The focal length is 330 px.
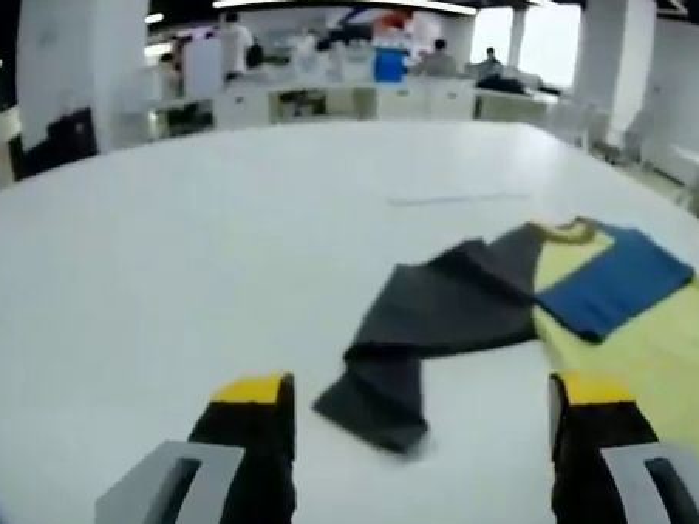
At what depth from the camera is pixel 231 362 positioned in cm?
27.7

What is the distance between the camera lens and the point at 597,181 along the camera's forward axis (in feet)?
1.913

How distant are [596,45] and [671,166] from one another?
73.84 inches

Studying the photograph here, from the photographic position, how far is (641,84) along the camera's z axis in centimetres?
235.1

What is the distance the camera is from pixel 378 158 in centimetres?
66.8

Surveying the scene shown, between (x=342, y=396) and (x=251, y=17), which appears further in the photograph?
(x=251, y=17)

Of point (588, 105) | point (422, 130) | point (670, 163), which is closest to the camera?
point (422, 130)

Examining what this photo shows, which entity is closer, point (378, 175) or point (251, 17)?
point (378, 175)

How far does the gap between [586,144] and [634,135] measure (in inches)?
41.54

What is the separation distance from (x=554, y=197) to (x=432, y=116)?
1977mm

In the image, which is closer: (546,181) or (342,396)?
(342,396)

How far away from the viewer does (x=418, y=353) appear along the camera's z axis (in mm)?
265

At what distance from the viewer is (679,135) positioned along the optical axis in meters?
2.280

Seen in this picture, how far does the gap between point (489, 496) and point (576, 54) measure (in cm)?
530.6

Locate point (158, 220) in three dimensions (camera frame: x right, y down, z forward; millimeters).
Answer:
(-331, -63, 491)

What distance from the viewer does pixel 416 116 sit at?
7.241ft

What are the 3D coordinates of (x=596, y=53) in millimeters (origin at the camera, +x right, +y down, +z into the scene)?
(2870, -2584, 2554)

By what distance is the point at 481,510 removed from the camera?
152mm

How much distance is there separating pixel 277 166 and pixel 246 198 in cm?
15.4

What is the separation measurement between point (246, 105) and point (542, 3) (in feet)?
16.432

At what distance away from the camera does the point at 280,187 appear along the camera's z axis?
0.556 meters

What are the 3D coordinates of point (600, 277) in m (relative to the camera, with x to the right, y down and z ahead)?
(0.302, 0.024, 0.315)

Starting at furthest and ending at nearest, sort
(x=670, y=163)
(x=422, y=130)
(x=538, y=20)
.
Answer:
(x=538, y=20) → (x=670, y=163) → (x=422, y=130)
